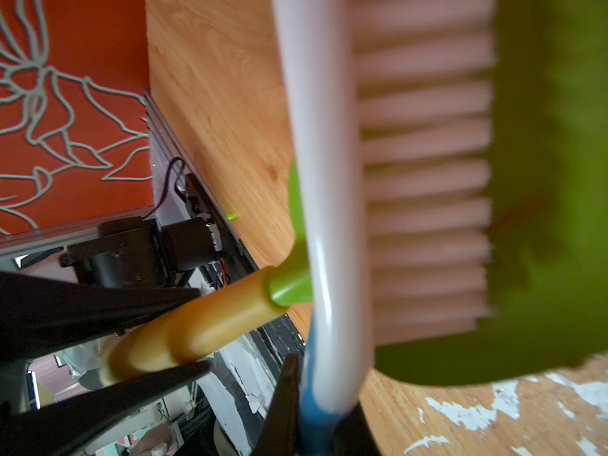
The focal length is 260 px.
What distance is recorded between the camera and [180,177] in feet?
1.421

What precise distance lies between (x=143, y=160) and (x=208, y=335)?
601 mm

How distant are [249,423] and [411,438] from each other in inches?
16.63

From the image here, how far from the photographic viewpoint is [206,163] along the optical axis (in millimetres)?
347

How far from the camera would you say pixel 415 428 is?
0.593 feet

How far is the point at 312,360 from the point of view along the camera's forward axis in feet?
0.208

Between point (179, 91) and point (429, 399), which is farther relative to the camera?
point (179, 91)

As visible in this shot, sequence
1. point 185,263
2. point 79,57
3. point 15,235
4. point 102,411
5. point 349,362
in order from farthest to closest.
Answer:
point 15,235, point 79,57, point 185,263, point 102,411, point 349,362

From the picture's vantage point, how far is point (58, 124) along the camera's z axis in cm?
44.5

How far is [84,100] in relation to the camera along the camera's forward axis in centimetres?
44.1

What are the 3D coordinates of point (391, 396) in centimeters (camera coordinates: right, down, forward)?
(6.6, 11.8, 19.1)

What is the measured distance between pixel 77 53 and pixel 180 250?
33.8cm

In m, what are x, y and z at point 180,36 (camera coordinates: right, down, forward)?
(-0.148, -0.215, 0.310)

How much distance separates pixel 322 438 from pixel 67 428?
0.074 meters

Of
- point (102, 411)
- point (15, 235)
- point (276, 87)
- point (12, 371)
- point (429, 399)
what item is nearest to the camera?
point (102, 411)

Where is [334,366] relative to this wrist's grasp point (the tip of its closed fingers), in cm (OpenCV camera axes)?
(0.2, -1.9, -3.8)

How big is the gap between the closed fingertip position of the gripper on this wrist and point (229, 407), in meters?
0.626

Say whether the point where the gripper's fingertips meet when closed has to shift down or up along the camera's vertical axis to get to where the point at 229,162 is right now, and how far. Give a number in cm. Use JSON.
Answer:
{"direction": "up", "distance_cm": 11.9}

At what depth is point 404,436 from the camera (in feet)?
0.627

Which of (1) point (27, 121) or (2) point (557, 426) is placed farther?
(1) point (27, 121)

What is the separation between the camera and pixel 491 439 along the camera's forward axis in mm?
140

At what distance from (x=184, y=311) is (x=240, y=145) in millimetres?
199

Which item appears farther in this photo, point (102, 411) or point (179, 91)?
point (179, 91)

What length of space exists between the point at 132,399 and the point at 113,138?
1.855ft

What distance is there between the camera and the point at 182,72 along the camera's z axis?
333mm

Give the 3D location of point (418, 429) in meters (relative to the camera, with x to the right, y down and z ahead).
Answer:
(0.081, 0.132, 0.179)

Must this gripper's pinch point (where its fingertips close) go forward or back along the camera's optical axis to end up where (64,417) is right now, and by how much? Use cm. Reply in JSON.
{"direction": "back", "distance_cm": 1.8}
